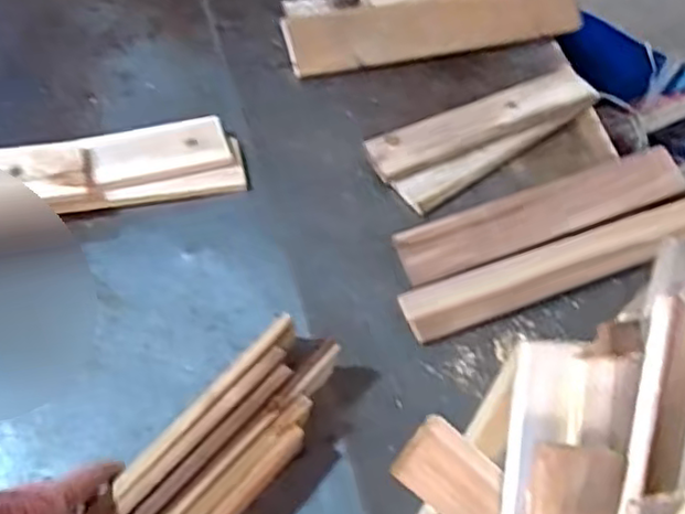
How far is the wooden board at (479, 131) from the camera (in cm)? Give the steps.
Edge pixels: (371, 165), (585, 82)
Physical span ≈ 30.5 cm
Span in the image = √((585 - 371)² + (165 - 82)²) = 230 px
Focal length ≈ 710 px
Depth = focal length · physical span / span in the image = 710 · 30.5 / 230 = 94.2 cm
